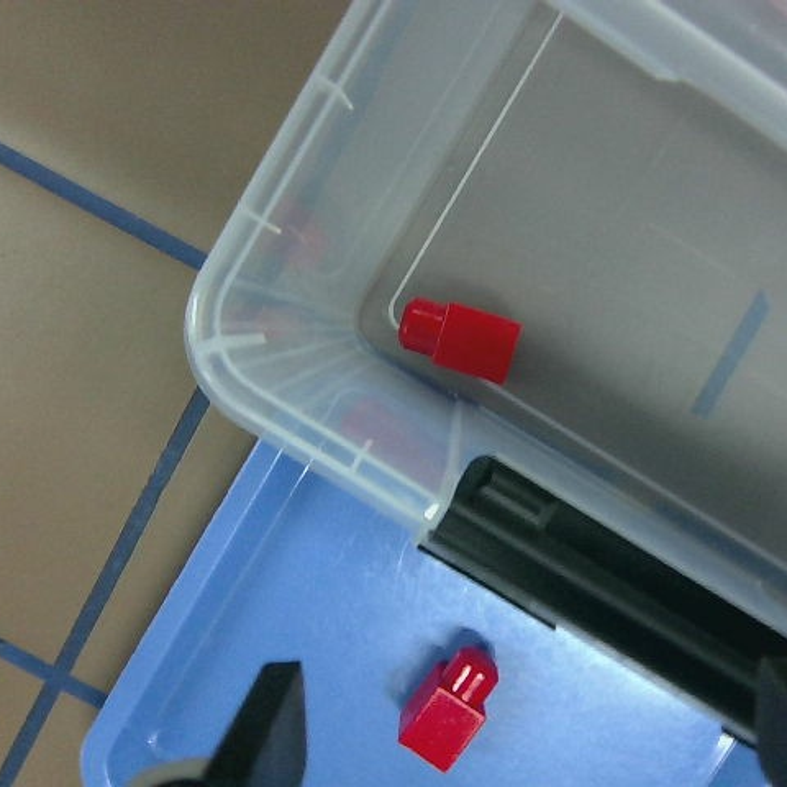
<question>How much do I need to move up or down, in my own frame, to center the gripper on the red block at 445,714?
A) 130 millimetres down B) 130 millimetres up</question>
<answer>A</answer>
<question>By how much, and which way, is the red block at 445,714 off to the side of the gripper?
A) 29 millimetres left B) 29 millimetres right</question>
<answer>A</answer>
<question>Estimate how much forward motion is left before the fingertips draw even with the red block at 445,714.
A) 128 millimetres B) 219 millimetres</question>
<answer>B</answer>
